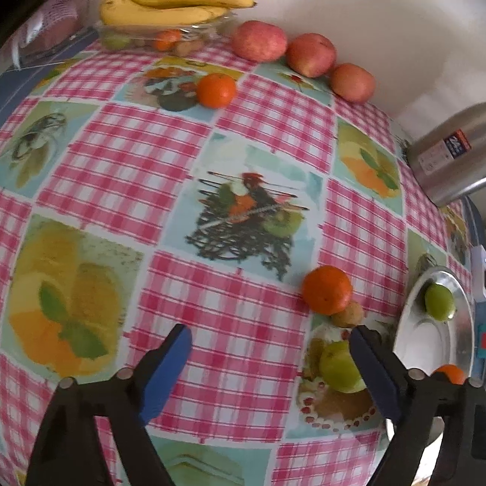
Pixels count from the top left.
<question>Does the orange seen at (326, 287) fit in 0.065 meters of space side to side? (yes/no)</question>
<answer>Yes.</answer>
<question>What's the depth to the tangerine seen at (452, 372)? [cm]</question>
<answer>About 11.5 centimeters.</answer>
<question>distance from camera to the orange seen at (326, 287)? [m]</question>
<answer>About 0.150 meters.</answer>
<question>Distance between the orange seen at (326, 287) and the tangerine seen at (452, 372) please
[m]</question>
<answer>About 0.123 meters.</answer>
